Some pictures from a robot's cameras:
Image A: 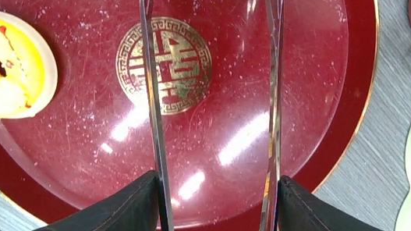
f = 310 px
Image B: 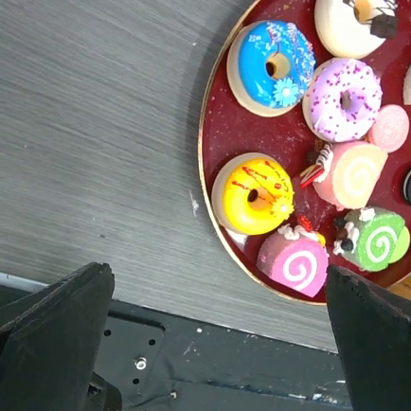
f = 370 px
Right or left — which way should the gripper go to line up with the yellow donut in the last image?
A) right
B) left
A
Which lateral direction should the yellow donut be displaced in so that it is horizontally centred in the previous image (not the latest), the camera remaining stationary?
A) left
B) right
B
